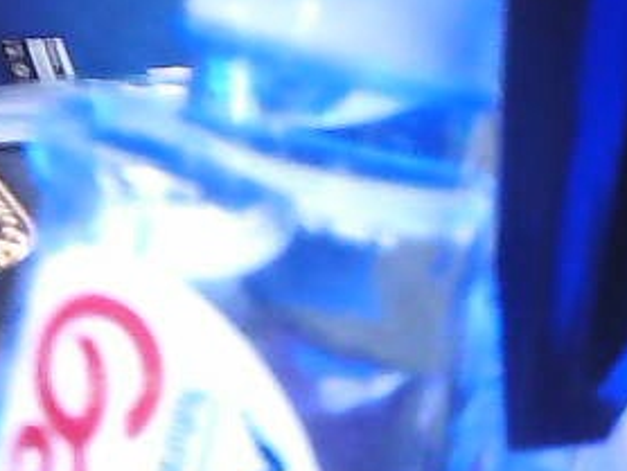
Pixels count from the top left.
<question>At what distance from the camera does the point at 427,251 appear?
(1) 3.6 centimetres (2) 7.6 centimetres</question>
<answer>2</answer>
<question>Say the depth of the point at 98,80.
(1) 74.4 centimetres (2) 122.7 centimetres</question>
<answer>1</answer>
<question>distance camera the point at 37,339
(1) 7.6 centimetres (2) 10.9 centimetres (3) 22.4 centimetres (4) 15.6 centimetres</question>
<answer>1</answer>
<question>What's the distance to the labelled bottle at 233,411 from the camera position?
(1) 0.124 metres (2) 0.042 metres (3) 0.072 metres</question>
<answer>3</answer>
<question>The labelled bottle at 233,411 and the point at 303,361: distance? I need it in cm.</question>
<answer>0.6 centimetres</answer>
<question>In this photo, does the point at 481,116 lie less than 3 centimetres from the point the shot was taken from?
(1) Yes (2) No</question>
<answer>2</answer>
